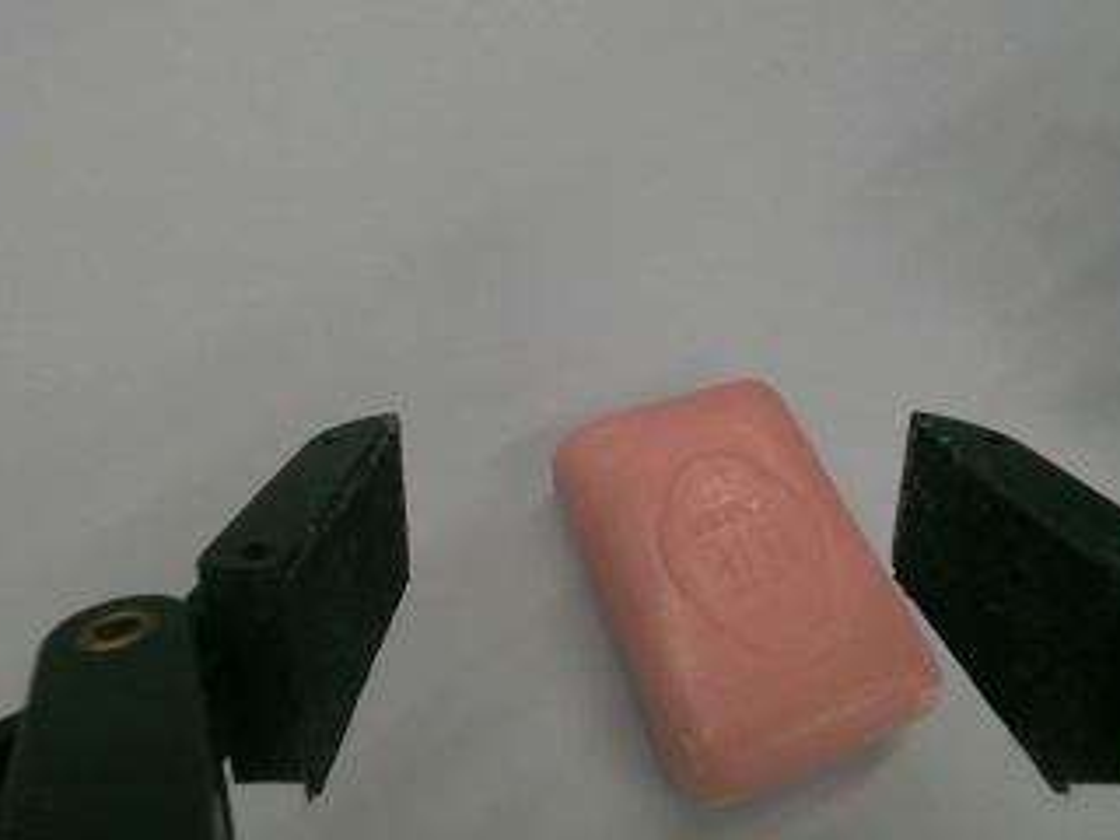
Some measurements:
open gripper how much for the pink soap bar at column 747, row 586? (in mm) Probably around 51 mm.
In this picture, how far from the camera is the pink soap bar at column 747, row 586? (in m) Depth: 0.139 m.
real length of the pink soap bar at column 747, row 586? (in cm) close to 7.4 cm
